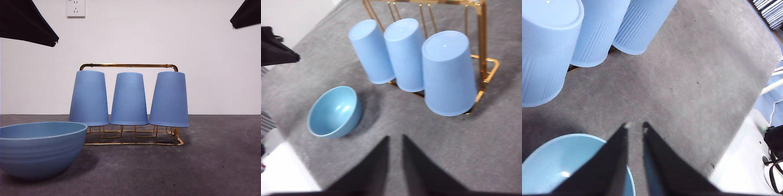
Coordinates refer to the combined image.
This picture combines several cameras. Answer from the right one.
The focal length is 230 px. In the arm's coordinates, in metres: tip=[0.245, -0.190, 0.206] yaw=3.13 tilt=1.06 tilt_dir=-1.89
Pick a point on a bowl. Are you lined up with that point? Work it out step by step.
Bowl: at (566, 171)
Spot straight below the gripper: (557, 188)
Gap right in the image ≈ 0.004 m
Gap up in the image ≈ 0.016 m
Image right, in the arm's axes = (cos(yaw), sin(yaw)) = (cos(3.13), sin(3.13)) = (-1.000, 0.012)
Image up, in the arm's axes = (-sin(yaw), cos(yaw)) = (-0.012, -1.000)
Move = gap right × image right + gap up × image up = 0.004 × (-1.000, 0.012) + 0.016 × (-0.012, -1.000) = (-0.004, -0.016) m
Goal = tip + move = (0.245, -0.190) + (-0.004, -0.016) = (0.241, -0.206) m
Length of the move = √((-0.004)² + (-0.016)²) = 0.016 m
Lined up (within 0.02 m)? 0.016 < 0.02, so yes
